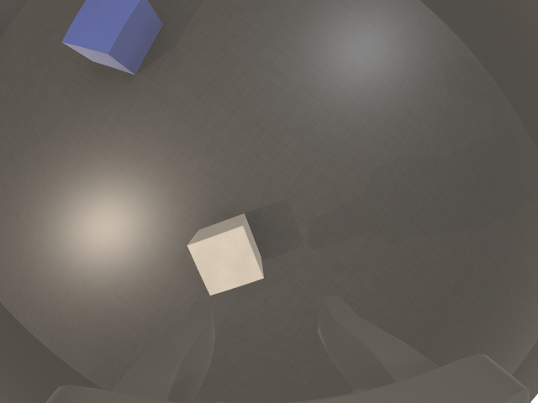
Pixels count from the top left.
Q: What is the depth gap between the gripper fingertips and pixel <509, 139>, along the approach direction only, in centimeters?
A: 8.1 centimeters
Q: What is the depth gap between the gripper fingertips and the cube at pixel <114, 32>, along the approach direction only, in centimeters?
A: 3.5 centimeters
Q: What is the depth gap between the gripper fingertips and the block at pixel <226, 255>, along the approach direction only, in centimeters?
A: 4.7 centimeters
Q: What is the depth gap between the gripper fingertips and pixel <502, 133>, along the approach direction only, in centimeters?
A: 8.2 centimeters
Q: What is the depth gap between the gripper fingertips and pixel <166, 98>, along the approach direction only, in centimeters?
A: 8.8 centimeters
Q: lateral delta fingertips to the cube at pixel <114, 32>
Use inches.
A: 4.0 inches left
